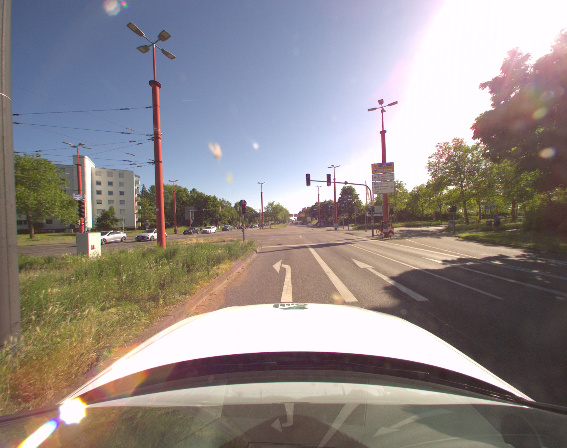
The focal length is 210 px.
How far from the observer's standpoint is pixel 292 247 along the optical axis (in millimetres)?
13157

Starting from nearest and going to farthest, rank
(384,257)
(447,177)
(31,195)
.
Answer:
(384,257)
(447,177)
(31,195)

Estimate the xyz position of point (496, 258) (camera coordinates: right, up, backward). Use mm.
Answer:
(8150, -1390, -8274)

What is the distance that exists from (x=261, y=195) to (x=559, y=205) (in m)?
51.5

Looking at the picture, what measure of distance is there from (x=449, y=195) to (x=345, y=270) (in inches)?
2315

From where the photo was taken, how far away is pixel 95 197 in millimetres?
61300

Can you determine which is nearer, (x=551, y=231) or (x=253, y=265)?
(x=253, y=265)

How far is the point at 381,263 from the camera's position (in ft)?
25.5

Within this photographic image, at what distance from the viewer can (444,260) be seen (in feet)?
26.2

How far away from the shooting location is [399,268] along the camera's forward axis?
6935 millimetres

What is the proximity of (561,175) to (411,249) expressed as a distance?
27.4ft

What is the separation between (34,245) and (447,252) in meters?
39.9

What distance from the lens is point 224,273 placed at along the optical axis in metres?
6.08

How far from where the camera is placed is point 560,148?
9830 millimetres

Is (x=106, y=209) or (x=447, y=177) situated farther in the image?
(x=106, y=209)

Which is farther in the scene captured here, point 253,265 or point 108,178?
point 108,178

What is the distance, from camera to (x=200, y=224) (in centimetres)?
7583

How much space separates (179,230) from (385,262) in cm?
6489

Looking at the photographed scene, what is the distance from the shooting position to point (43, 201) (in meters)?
37.2

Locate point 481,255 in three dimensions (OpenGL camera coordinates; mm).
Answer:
(8337, -1381, -9124)

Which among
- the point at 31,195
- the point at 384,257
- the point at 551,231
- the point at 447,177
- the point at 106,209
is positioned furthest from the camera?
the point at 106,209

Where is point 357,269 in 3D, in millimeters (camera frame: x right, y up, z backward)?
(2308, -1512, -6945)

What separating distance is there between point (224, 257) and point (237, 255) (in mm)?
994
